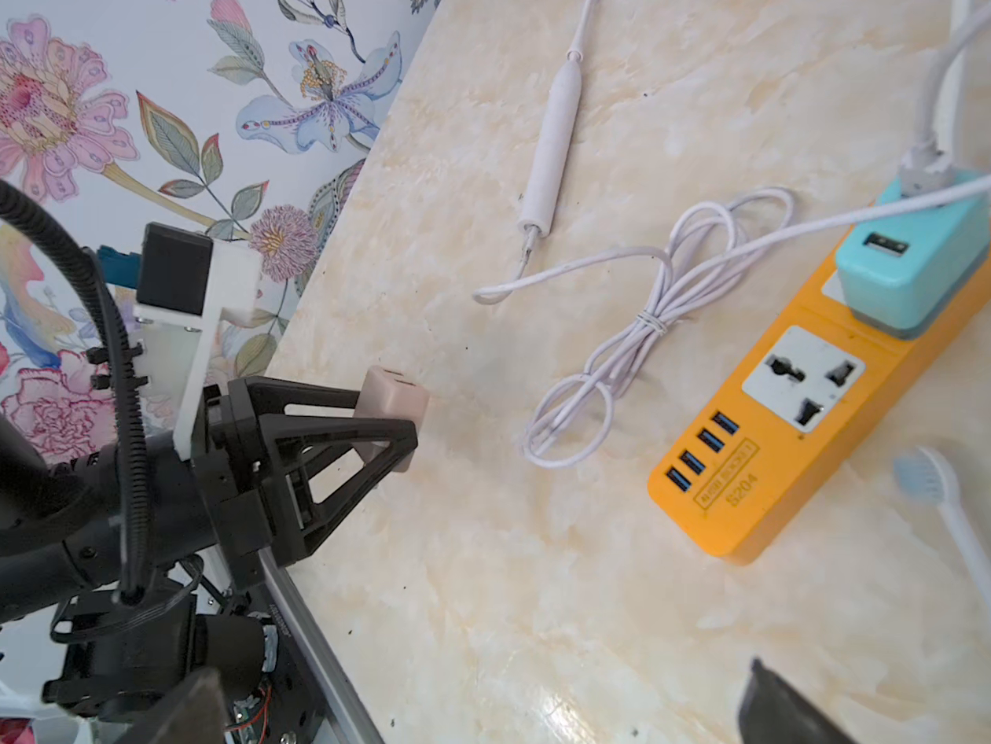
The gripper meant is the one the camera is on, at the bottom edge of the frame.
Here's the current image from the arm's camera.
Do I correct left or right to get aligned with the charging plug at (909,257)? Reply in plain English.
In this image, the charging plug at (909,257) sits on the gripper's right.
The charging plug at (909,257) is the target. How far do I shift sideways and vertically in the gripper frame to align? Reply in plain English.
The in-plane displacement from the gripper axis to the charging plug at (909,257) amounts to 0.137 metres to the right and 0.052 metres up.
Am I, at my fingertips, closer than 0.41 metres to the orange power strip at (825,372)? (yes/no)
yes
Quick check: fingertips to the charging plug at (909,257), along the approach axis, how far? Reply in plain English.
The forward distance from the fingertips along the gripper's pointing direction to the charging plug at (909,257) is 0.110 metres.
